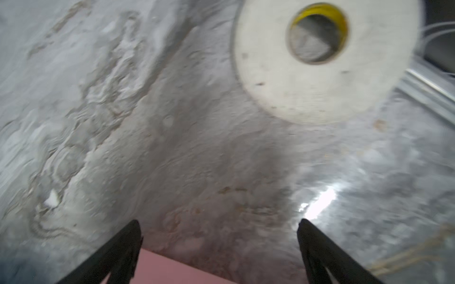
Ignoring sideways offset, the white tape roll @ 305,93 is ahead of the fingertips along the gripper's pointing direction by 57 millimeters.
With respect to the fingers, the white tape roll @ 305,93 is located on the right.
